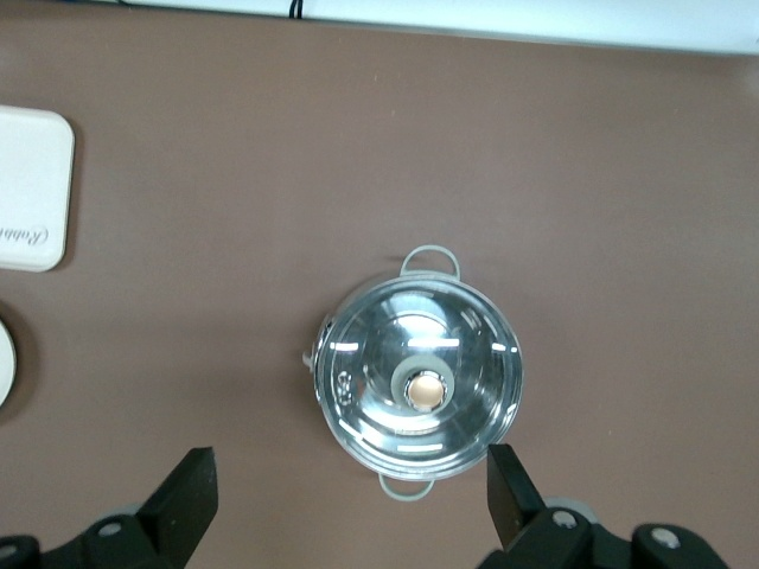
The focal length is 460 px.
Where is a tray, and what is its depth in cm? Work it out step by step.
Location: (29, 190)
Edges: (37, 109), (37, 272)
Size in pixels = 272 − 109 = 163 px
True size ≈ 22.5 cm
Depth = focal length × true size ÷ size in pixels = 460 × 22.5 ÷ 163 = 63.5 cm
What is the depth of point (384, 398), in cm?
60.9
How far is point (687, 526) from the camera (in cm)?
68.3
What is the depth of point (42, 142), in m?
0.630
